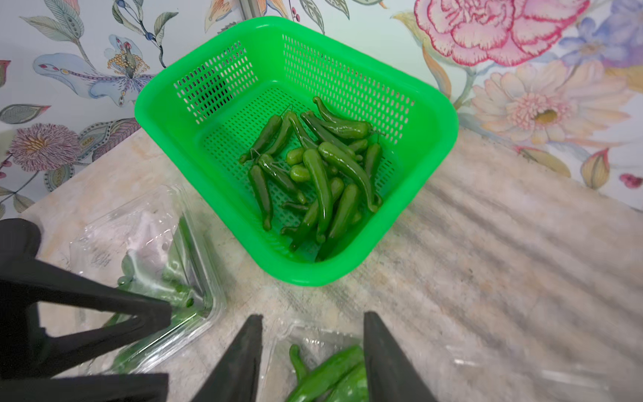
Prompt: The green basket located at [342, 75] is less than 17 centimetres from camera, true?
Response: no

Prompt: What is the direct line distance between the surface at [223, 315] and the surface at [76, 165] in centimeters? A rough figure will do. Don't use digits.
Response: forty-two centimetres

Prompt: How far back from the lens is the surface at [214, 388] in centimeters? A rough figure will do. Don't use digits.
Response: six centimetres

Prompt: Give the depth of the surface at [426, 14] relative to the camera. Report lengths in centimeters. A rough figure will do. Don't use digits.
Response: thirty-one centimetres

Prompt: Range to the surface at [339, 180] in centimeters? A rough figure will do. Don't use digits.
Response: twenty-nine centimetres

Prompt: Hey, which is nearer the camera, the surface at [76, 165] or the surface at [29, 22]?
Response: the surface at [29, 22]

